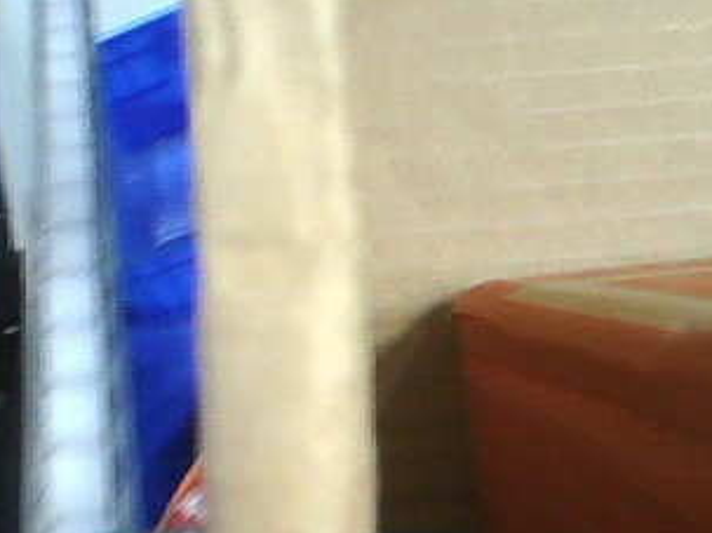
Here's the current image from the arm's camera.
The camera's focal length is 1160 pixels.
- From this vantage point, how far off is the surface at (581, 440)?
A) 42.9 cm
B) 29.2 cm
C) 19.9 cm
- C) 19.9 cm
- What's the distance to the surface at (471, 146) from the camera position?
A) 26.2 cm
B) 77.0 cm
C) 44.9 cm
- A) 26.2 cm
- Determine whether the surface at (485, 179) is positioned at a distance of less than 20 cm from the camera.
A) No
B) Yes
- A) No
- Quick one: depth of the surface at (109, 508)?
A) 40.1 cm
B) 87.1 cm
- A) 40.1 cm
